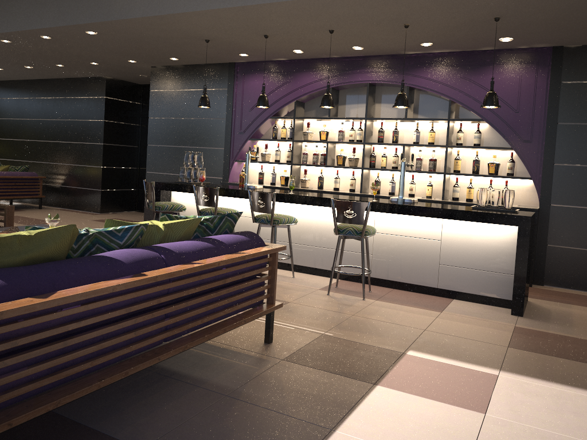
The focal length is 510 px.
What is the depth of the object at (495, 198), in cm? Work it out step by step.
Edge pixels: (494, 189), (494, 207)
Actual size: about 18.3 cm
Size in pixels = 207 - 189 = 18 px
Depth = focal length * actual size / size in pixels = 510 * 18.3 / 18 = 518.5 cm
